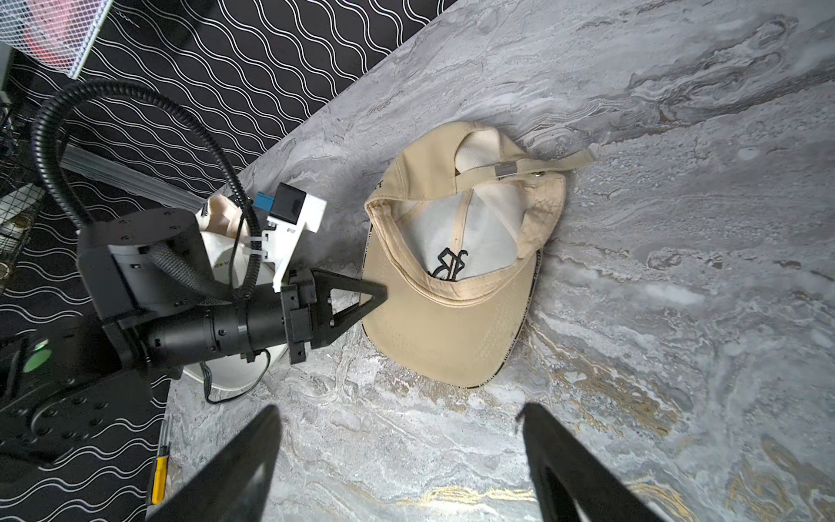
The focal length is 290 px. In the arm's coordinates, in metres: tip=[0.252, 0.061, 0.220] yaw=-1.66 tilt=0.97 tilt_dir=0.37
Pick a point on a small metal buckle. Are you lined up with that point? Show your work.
Small metal buckle: pixel (506, 170)
Spot straight below the gripper: (536, 394)
Error right in the picture ≈ 0.009 m (measured in the arm's xy plane; from this camera angle, the point appears left of the landing spot)
Error up in the picture ≈ 0.195 m
Picture right, in the arm's axes = (cos(yaw), sin(yaw)) = (cos(-1.66), sin(-1.66)) = (-0.089, -0.996)
Picture up, in the arm's axes = (-sin(yaw), cos(yaw)) = (0.996, -0.089)
Move = error right × picture right + error up × picture up = 0.009 × (-0.089, -0.996) + 0.195 × (0.996, -0.089) = (0.193, -0.026) m
Target = tip + move = (0.252, 0.061) + (0.193, -0.026) = (0.445, 0.035) m
Length of the move = √(0.193² + (-0.026)²) = 0.195 m
Lined up (within 0.02 m)? 0.195 ≥ 0.02, so no
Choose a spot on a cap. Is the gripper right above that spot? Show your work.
Cap: pixel (452, 325)
Spot straight below the gripper: (536, 394)
Error right in the picture ≈ -0.074 m
Error up in the picture ≈ 0.063 m
Picture right, in the arm's axes = (cos(yaw), sin(yaw)) = (cos(-1.66), sin(-1.66)) = (-0.089, -0.996)
Picture up, in the arm's axes = (-sin(yaw), cos(yaw)) = (0.996, -0.089)
Move = error right × picture right + error up × picture up = -0.074 × (-0.089, -0.996) + 0.063 × (0.996, -0.089) = (0.069, 0.068) m
Target = tip + move = (0.252, 0.061) + (0.069, 0.068) = (0.321, 0.129) m
Length of the move = √(0.069² + 0.068²) = 0.097 m
Lined up (within 0.02 m)? 0.097 ≥ 0.02, so no
